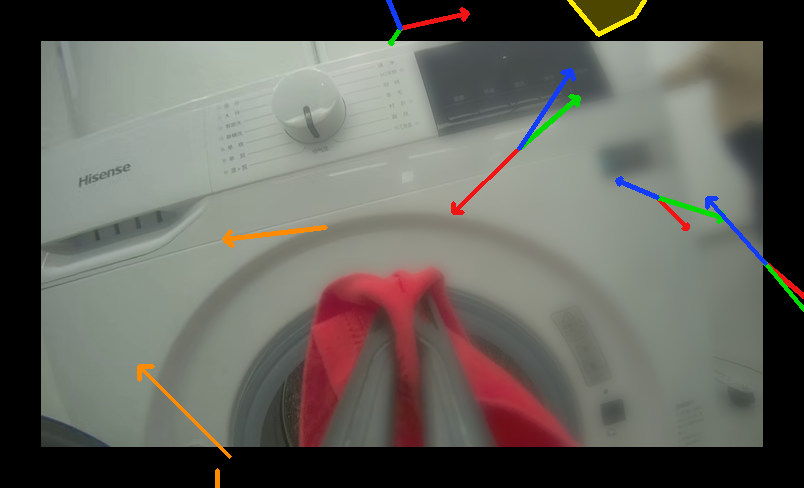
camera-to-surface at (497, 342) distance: 233 mm
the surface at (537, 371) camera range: 228 mm
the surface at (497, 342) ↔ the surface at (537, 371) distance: 41 mm
